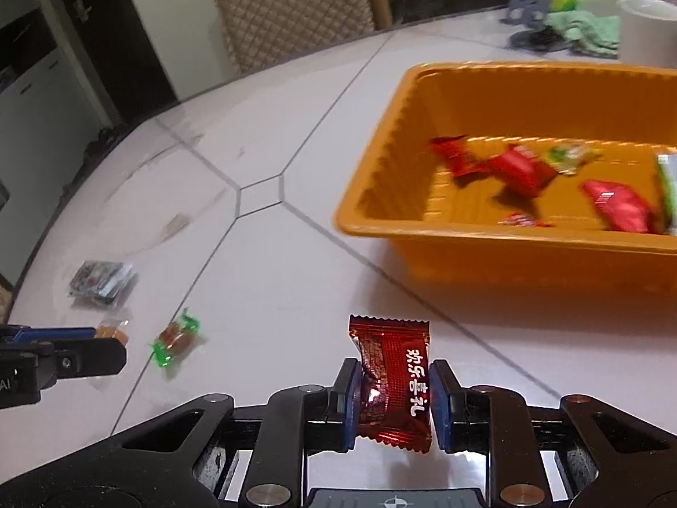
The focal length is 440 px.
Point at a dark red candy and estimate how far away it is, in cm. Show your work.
Location: (396, 387)
Edge pixels: (388, 318), (391, 447)
Apparent size = √((391 - 388)² + (447 - 318)²) = 129 px
Actual size ≈ 4.3 cm
Distance = focal length · actual size / apparent size = 440 · 4.3 / 129 = 14.7 cm
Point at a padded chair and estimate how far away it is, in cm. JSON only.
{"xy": [290, 4], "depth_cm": 104.0}
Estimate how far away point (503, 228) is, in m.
0.210
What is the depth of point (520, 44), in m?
0.514
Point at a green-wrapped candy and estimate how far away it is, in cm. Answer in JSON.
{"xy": [177, 340], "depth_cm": 27.3}
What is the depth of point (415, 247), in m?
0.255
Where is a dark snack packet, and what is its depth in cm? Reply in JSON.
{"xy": [102, 279], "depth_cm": 32.7}
